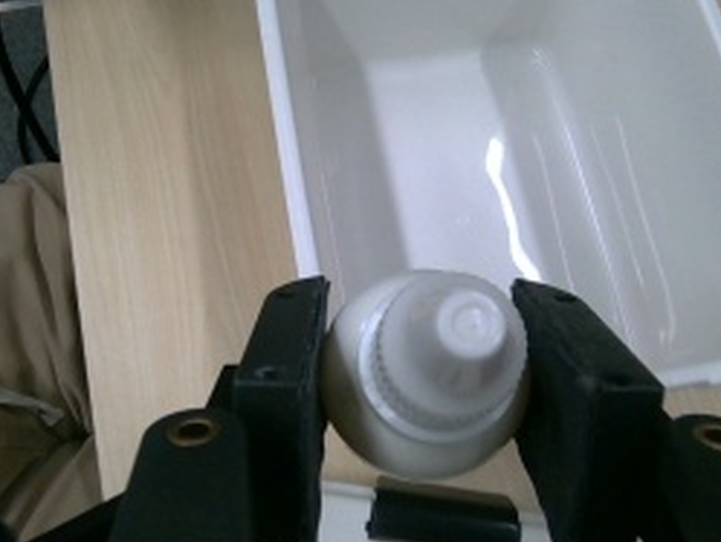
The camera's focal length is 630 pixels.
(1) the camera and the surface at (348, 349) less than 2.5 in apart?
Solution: No.
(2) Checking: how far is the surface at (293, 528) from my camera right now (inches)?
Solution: 3.0 in.
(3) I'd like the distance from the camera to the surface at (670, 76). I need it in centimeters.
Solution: 27.1 cm.
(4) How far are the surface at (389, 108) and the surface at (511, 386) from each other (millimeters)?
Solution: 319 mm.
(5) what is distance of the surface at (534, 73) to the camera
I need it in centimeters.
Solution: 38.8 cm.
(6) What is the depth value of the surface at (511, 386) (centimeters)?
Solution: 8.2 cm.
